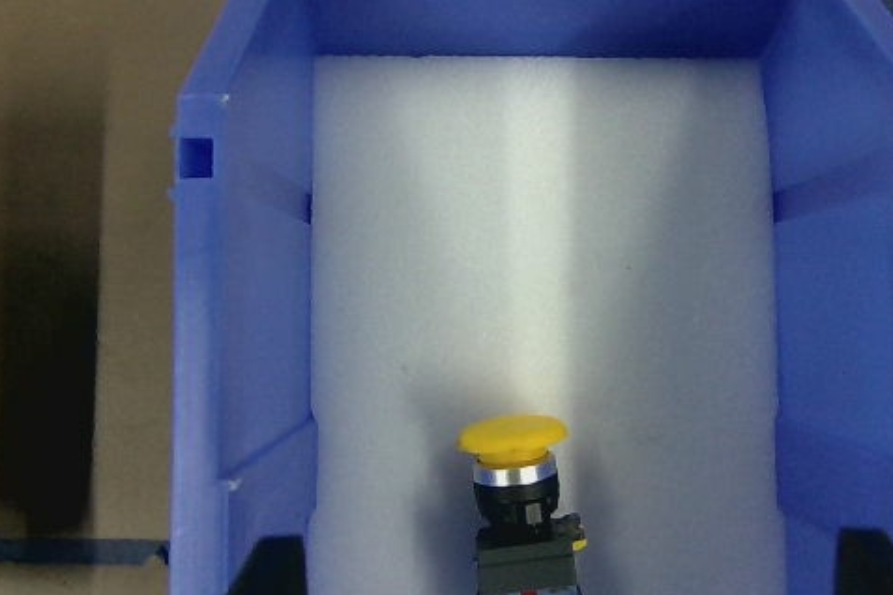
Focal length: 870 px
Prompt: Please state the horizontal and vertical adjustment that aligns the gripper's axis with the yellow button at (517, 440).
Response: 0.7 centimeters to the left, 2.4 centimeters down

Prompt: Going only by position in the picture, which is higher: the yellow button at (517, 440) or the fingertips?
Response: the yellow button at (517, 440)

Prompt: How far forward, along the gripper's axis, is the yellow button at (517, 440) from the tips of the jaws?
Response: 13.0 centimeters

